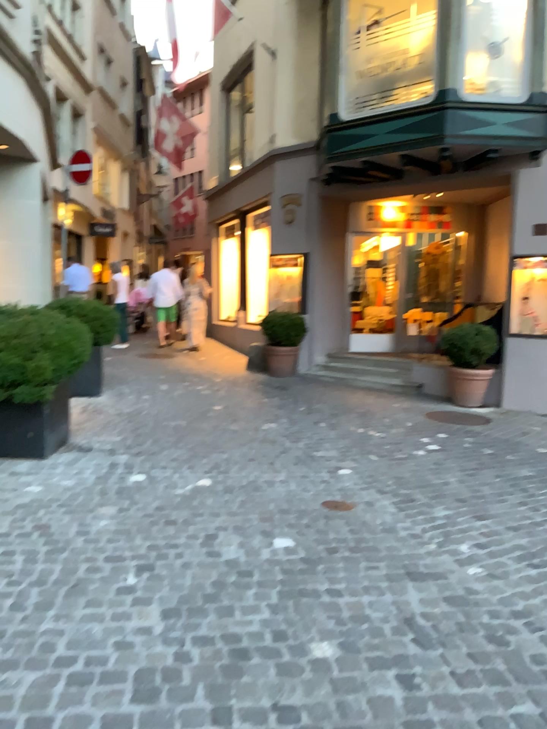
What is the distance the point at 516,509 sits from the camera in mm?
3887

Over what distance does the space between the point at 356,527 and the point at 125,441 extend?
227 cm

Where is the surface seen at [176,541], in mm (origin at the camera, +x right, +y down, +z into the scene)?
(-496, 956, 3154)

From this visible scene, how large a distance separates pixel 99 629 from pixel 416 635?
48.1 inches

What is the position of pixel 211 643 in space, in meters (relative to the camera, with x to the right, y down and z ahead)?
(-0.23, 1.07, 2.26)

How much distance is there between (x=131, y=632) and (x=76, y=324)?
9.56 ft

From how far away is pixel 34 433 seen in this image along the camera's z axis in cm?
457

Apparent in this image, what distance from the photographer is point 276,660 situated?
2176 mm

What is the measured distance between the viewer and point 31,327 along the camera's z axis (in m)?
4.50

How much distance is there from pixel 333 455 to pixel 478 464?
117 cm

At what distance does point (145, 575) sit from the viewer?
2.77 metres

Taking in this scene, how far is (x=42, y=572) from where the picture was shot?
2752 millimetres

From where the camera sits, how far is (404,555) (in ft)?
10.2

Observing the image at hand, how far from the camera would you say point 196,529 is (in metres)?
3.31

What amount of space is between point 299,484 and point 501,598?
5.67 feet

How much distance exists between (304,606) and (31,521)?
163cm

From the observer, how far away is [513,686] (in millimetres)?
2086

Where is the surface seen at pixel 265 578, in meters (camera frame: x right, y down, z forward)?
(-0.03, 1.02, 2.80)
